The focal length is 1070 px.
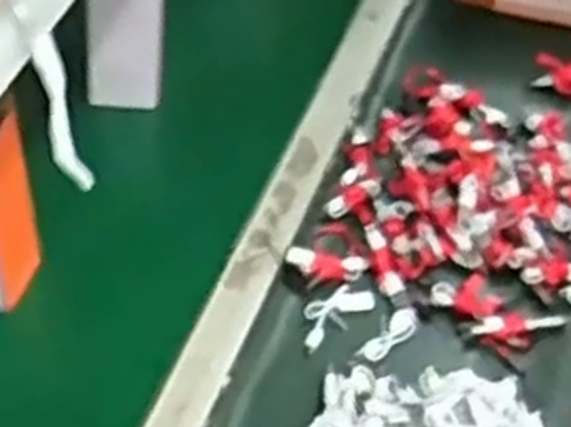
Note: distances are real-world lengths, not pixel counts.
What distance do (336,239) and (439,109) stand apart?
185mm

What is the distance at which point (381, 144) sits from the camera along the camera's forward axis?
1027 mm

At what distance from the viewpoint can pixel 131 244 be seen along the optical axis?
3.755ft

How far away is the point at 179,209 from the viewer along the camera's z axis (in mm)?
1188

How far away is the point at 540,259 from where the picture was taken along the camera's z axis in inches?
37.32

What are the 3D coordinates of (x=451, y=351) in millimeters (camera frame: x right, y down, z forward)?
(134, 112, 905)

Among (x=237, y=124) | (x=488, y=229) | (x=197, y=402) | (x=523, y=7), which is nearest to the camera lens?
(x=197, y=402)

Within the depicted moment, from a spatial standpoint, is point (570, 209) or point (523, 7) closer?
point (570, 209)

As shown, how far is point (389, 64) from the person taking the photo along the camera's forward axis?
3.562 feet

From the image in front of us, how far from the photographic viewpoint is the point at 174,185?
1.189 metres

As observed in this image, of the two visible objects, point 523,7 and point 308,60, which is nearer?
point 523,7

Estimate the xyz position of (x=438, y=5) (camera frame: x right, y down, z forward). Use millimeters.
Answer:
(159, -218, 1136)

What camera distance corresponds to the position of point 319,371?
879 mm

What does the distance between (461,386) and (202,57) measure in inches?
20.71

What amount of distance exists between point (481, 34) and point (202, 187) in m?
0.345

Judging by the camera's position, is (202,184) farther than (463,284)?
Yes

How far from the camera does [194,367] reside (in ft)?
2.832

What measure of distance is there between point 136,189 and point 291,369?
0.362 metres

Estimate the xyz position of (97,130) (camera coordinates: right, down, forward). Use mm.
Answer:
(-199, -87, 1123)

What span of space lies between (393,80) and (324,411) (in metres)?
0.364

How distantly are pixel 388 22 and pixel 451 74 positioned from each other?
0.085 meters

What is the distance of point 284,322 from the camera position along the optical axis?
888 mm

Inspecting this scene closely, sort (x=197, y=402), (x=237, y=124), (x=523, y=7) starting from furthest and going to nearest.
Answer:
1. (x=237, y=124)
2. (x=523, y=7)
3. (x=197, y=402)
